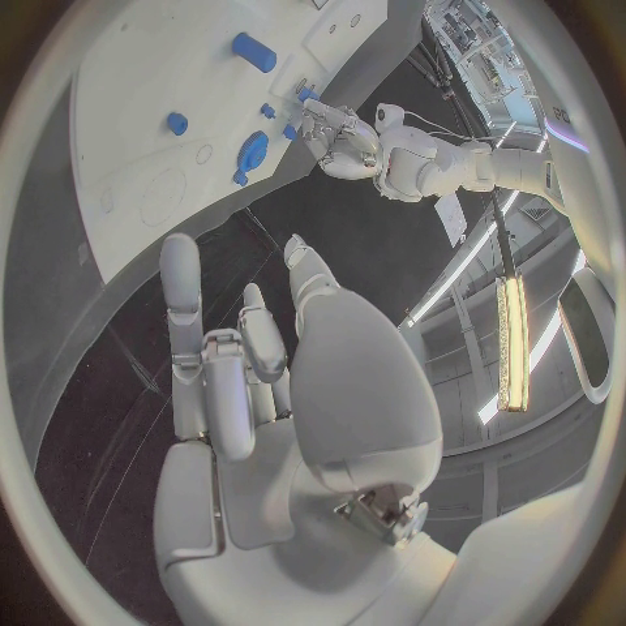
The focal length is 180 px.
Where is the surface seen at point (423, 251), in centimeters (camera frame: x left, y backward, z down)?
(-76.9, -99.4, -32.8)

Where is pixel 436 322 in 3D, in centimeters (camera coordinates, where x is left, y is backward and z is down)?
(-180.5, -207.7, 11.5)

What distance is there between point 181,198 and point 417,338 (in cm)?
259.0

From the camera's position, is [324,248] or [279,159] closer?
[279,159]

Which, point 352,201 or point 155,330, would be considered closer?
point 155,330

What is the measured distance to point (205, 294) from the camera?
27.10 inches

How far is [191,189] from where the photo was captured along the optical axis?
177mm

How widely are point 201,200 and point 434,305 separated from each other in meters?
2.73

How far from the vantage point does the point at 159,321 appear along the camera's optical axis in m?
0.53

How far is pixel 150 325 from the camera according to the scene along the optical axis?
0.50m

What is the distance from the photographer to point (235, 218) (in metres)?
0.78

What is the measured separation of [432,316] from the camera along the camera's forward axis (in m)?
2.11

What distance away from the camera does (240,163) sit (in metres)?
0.22

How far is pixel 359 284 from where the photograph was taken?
108.2 cm

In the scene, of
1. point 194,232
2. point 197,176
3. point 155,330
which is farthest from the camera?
point 155,330

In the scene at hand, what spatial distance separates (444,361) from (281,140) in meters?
2.81

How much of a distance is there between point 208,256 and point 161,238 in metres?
0.59

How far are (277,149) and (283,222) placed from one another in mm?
640

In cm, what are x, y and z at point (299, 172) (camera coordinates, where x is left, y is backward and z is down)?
(3.2, -59.5, -43.1)

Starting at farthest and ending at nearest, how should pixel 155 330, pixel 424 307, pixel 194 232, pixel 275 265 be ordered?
pixel 424 307, pixel 275 265, pixel 155 330, pixel 194 232

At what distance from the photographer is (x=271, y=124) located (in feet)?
0.73

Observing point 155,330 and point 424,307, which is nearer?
point 155,330

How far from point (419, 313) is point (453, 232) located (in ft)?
3.98
